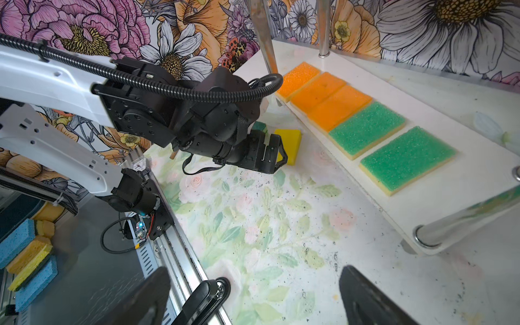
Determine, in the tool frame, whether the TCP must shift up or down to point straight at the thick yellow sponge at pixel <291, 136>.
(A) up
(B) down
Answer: B
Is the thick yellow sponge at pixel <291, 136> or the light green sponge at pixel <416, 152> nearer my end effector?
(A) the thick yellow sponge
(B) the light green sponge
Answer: B
